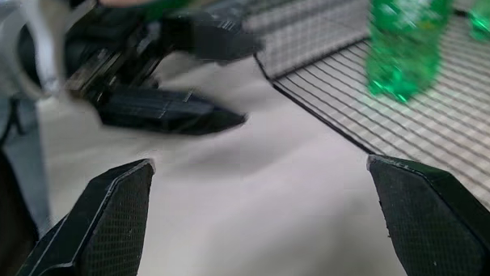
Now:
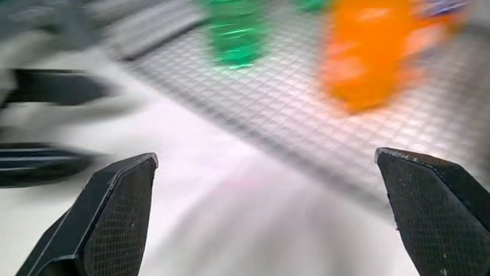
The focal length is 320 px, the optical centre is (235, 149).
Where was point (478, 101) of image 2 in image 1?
out of view
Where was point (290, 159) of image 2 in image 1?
hidden
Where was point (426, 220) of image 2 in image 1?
on the gripper
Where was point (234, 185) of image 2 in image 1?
hidden
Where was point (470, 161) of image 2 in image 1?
out of view
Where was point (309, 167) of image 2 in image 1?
out of view
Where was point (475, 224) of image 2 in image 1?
on the gripper
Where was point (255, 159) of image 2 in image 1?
hidden
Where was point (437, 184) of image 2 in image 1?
on the gripper
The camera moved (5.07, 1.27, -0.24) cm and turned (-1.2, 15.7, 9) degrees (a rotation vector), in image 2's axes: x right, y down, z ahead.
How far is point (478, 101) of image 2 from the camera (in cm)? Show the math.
Match in image 1: out of view, so can't triangulate
Estimated depth ≈ 24.4 cm
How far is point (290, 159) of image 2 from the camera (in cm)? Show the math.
Match in image 1: hidden, so can't triangulate
Estimated depth ≈ 22.9 cm
